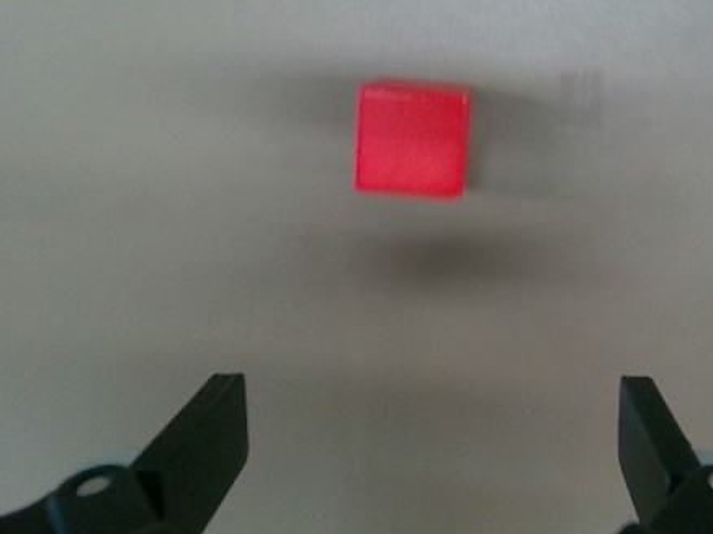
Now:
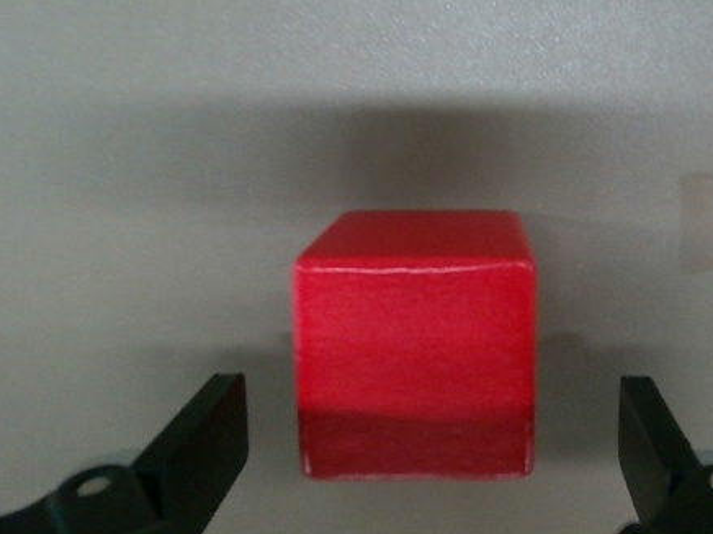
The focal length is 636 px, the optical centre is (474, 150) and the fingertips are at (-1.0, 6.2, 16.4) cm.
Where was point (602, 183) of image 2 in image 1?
[516, 74]
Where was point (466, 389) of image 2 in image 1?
[434, 152]
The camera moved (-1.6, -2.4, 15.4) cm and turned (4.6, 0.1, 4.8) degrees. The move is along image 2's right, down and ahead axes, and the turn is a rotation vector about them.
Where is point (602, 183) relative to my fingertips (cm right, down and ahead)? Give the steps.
Match in image 1: (516, 74)
Lens distortion: small
Corrected for the turn = (516, 74) rotated by (-4.6, -0.1, -4.8) degrees = (510, 122)
Shift in x = 510 - 602 = -92 px
Pixels from centre = 510 - 474 = 36 px
Depth = (focal length · move right - pixels from centre · move ahead) / shift = (636 · (-1.6) - 36 · 15.4) / (-92) = (-1017.6 - 554.4) / (-92) = -1572 / (-92) = 17.1 cm
Right of the camera = (x - centre x) · depth / focal length = (602 - 474) · 17.1 / 636 = 3.4 cm
Down from the camera = (y - centre y) · depth / focal length = (183 - 150) · 17.1 / 636 = 0.9 cm
Offset = (right, down, depth) - fingertips = (3.4, 0.9, 17.1) - (-1.0, 6.2, 16.4) = (4.4, -5.3, 0.7) cm
Would closing now pinch that exact spot? no
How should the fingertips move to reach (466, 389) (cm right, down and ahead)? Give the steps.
Match in image 1: (434, 152)
Lens distortion: small
Corrected for the turn = (434, 152) rotated by (-4.6, -0.1, -4.8) degrees = (435, 207)
Shift in y = 207 - 389 = -182 px
Pixels from centre = 207 - 150 = 57 px
Depth = (focal length · move down - pixels from centre · move ahead) / shift = (636 · (-2.4) - 57 · 15.4) / (-182) = (-1526.4 - 877.8) / (-182) = -2404.2 / (-182) = 13.2 cm
Right of the camera = (x - centre x) · depth / focal length = (466 - 474) · 13.2 / 636 = -0.2 cm
Down from the camera = (y - centre y) · depth / focal length = (389 - 150) · 13.2 / 636 = 5.0 cm
Offset = (right, down, depth) - fingertips = (-0.2, 5.0, 13.2) - (-1.0, 6.2, 16.4) = (0.8, -1.2, -3.2) cm
Would closing now pinch that exact spot? maybe
